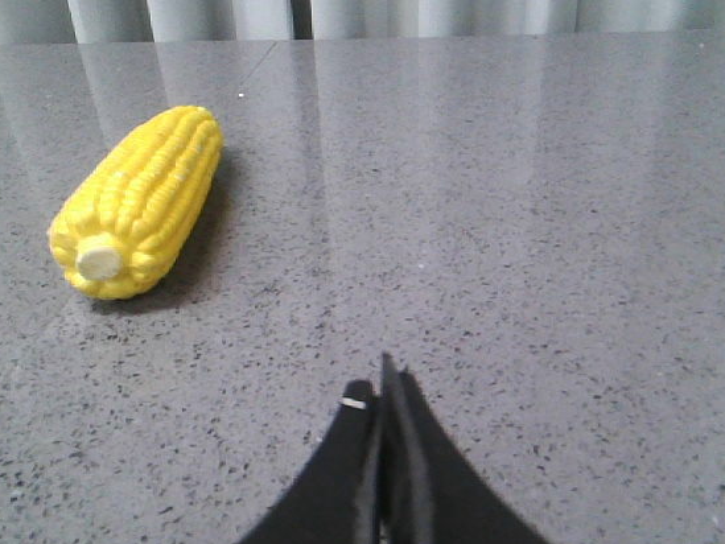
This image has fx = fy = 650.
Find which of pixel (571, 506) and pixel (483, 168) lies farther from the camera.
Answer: pixel (483, 168)
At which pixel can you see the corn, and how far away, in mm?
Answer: (136, 205), 257 mm
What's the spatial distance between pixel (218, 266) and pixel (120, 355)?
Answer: around 67 mm
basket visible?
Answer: no
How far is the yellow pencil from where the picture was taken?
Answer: not visible
